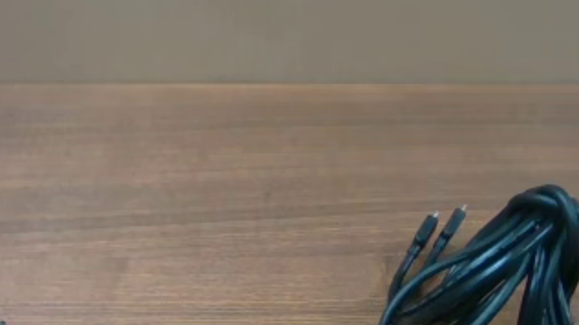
What's the distance from my viewpoint to the spot at pixel <183, 168>, in centimeters? Reply in plain English. -> It's 47.4 cm away.
What's the distance from my viewpoint to the spot at pixel <338, 311>, in centimeters? Reply in plain English. -> It's 34.1 cm away.
What's the distance from my viewpoint to the spot at pixel <578, 61>, in centimeters? Reply in plain English. -> It's 61.9 cm away.
What's the distance from my viewpoint to the spot at pixel <318, 272>, in centimeters? Reply in plain English. -> It's 36.9 cm away.
What's the distance from my viewpoint to the spot at pixel <505, 159>, in centimeters? Reply in plain English. -> It's 48.8 cm away.
